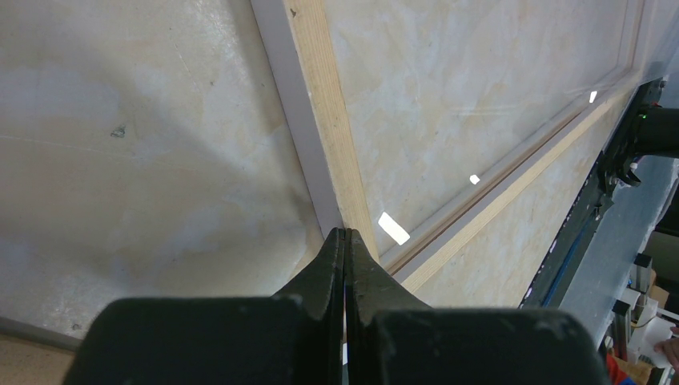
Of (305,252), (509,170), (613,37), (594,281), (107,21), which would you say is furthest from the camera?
(594,281)

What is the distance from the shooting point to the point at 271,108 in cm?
13.4

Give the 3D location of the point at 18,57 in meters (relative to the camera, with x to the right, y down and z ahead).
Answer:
(-0.083, -0.034, 0.087)

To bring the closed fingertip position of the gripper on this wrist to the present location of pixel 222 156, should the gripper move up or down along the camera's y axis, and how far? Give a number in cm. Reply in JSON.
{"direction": "up", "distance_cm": 3.2}

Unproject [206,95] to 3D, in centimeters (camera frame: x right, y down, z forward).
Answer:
(-4.7, -3.3, 11.7)

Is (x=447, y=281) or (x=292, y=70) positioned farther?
(x=447, y=281)

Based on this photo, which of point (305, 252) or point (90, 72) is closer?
point (90, 72)

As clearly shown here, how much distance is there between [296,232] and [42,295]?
3.49 inches

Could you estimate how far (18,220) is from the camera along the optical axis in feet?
0.310

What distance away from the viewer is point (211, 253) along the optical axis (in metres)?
0.133

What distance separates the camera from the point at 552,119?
308 mm

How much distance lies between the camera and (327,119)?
13.0 centimetres

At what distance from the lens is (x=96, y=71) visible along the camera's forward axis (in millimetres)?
97

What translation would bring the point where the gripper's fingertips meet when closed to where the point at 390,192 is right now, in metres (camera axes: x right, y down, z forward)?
(0.025, -0.020, 0.043)

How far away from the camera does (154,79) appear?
0.350ft

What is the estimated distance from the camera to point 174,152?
0.380 feet

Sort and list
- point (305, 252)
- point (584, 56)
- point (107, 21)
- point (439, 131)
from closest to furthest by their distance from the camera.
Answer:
1. point (107, 21)
2. point (305, 252)
3. point (439, 131)
4. point (584, 56)

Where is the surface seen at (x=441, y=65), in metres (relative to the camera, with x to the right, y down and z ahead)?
(0.054, -0.071, 0.192)

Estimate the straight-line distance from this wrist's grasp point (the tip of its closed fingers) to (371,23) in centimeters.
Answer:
9.6

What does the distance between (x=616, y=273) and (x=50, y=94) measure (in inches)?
34.22

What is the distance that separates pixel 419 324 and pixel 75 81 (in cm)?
11.1

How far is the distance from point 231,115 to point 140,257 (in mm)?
58

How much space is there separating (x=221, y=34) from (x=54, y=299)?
0.099 metres

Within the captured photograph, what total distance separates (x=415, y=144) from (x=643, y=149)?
449 millimetres

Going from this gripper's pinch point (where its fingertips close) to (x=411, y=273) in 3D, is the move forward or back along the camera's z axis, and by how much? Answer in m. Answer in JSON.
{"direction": "forward", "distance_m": 0.049}

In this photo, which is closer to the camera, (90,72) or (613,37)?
(90,72)

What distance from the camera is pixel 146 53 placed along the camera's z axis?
103mm
